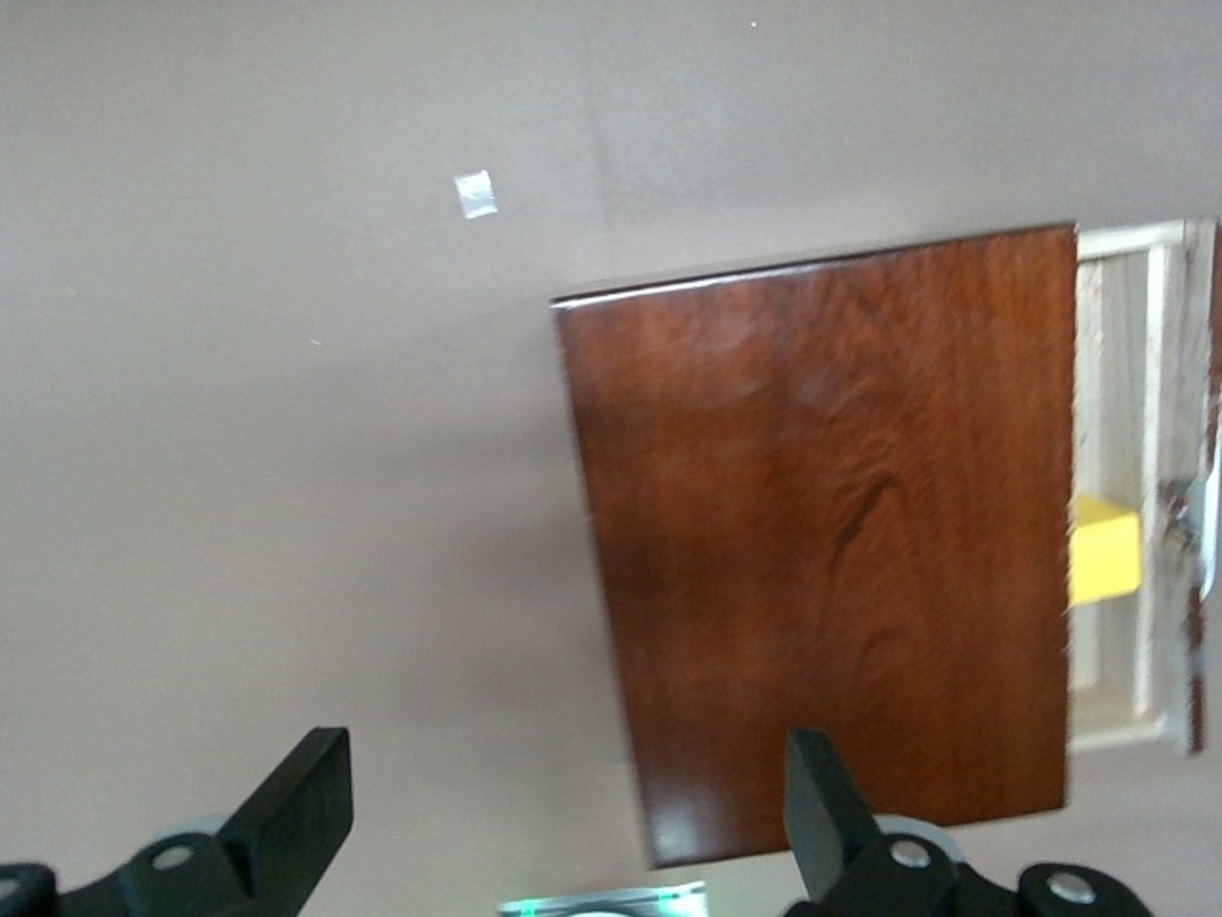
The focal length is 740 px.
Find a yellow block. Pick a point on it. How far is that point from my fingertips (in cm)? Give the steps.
Where the fingertips would meet: at (570, 746), depth ≈ 16.4 cm
Yellow block: at (1104, 543), depth ≈ 43.7 cm
Forward = object depth − fingertip depth = 43.7 − 16.4 = 27.3 cm
Right of the fingertips ≈ 30.1 cm
Down from the fingertips ≈ -1.7 cm
Straight-line distance = √(forward² + right² + down²) = √(27.3² + 30.1² + (-1.7)²) = 40.7 cm
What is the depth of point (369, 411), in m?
0.58
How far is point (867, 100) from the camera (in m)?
0.52
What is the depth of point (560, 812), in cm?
68.1
